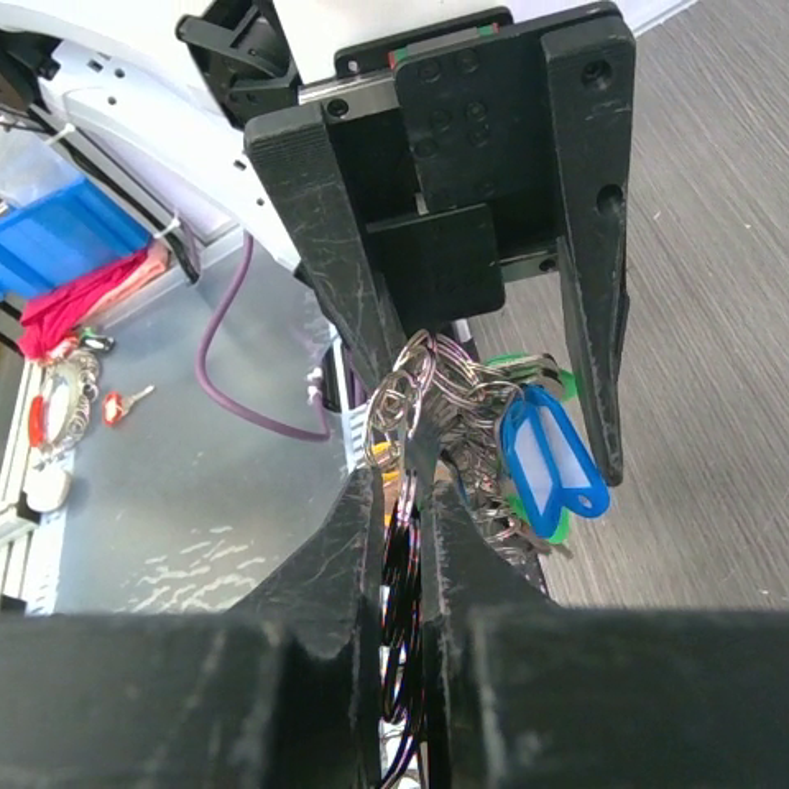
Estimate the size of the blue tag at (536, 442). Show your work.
Real span ≈ 3.5 cm
Edge pixels: (516, 401), (570, 510)
Span in pixels = √((570 - 516)² + (510 - 401)²) = 122 px
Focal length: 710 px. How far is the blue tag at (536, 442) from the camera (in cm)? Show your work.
Distance = focal length · real span / span in pixels = 710 · 3.5 / 122 = 20.4 cm
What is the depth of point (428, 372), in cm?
17.3
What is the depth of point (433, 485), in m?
0.133
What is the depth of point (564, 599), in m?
0.438
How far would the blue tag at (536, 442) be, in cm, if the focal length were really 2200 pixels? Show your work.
Distance = focal length · real span / span in pixels = 2200 · 3.5 / 122 = 63.1 cm
